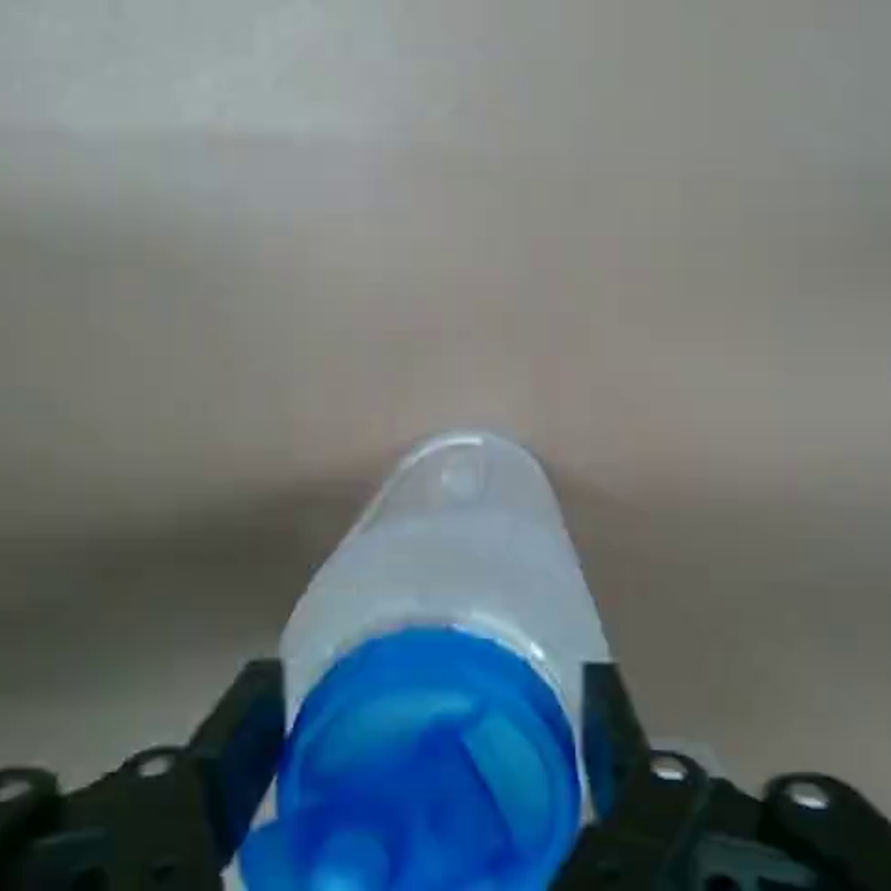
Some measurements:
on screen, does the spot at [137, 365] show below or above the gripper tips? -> In the picture, the spot at [137, 365] is above the gripper tips.
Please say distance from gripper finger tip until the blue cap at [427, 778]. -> My estimate: 2.5 cm.
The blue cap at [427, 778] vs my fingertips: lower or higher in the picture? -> The blue cap at [427, 778] is lower in the picture.
